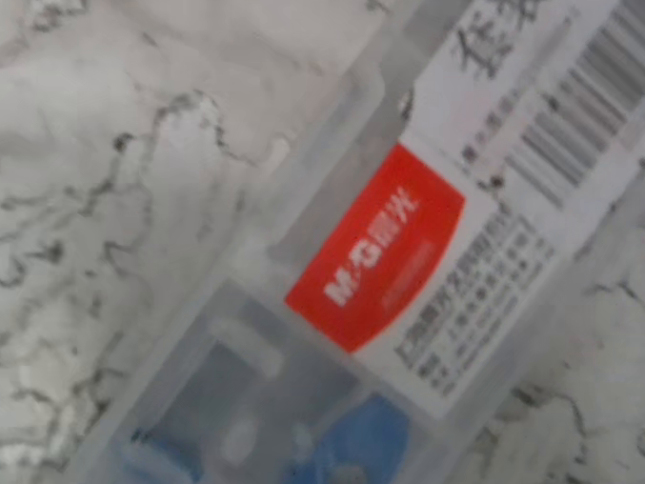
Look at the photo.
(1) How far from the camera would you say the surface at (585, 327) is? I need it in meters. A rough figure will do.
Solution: ~0.10 meters
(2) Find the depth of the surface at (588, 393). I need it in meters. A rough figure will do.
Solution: ~0.10 meters
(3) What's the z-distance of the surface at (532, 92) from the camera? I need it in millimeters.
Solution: ~77 millimeters
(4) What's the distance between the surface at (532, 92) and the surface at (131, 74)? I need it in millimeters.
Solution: ~56 millimeters
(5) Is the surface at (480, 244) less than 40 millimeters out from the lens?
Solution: no
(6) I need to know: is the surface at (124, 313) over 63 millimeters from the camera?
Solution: yes
